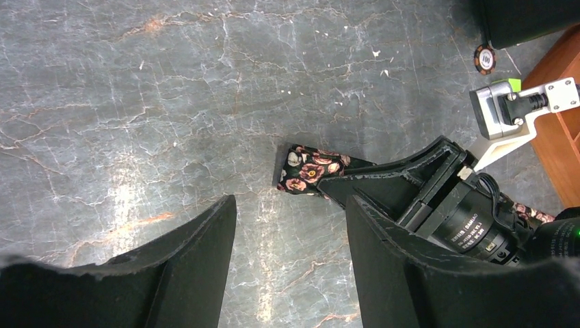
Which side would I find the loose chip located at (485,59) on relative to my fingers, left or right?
right
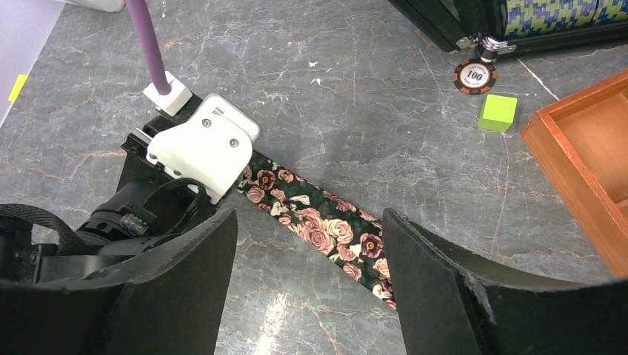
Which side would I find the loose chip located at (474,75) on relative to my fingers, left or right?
right
